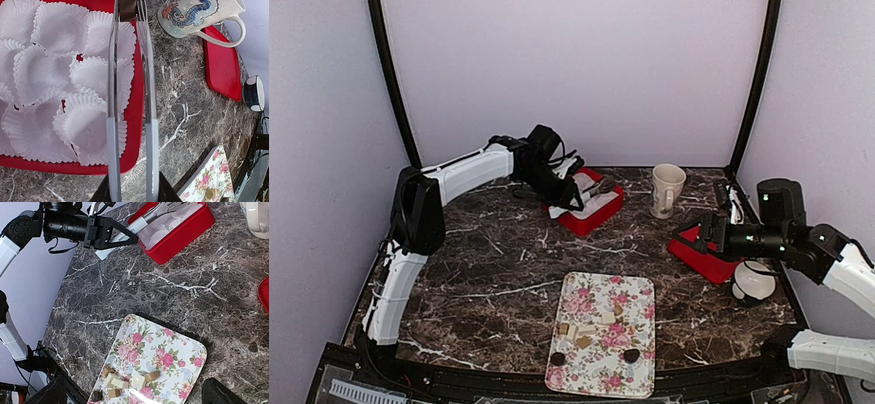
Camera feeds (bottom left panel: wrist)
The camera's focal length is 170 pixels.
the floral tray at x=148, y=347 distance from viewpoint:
343 mm
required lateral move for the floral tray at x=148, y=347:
Right
